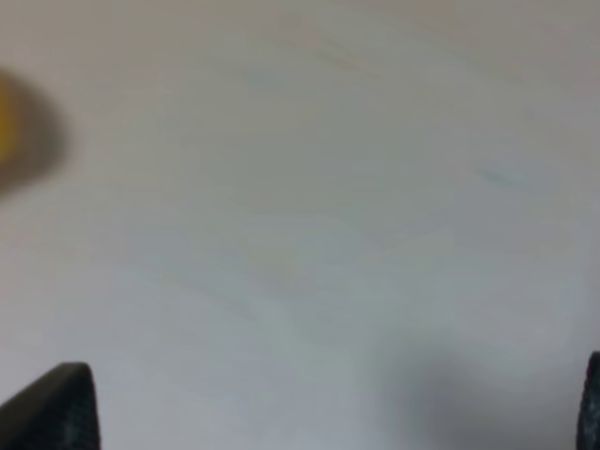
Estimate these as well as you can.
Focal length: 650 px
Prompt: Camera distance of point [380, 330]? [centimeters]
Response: 30.4 centimeters.

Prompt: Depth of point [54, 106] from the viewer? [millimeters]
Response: It's about 286 millimeters away.

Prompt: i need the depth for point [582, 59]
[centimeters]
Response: 30.1 centimeters, roughly.

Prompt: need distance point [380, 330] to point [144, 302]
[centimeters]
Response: Roughly 10.9 centimeters.

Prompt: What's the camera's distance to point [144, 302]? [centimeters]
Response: Estimated at 29.5 centimeters.

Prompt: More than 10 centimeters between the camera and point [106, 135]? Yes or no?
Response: yes

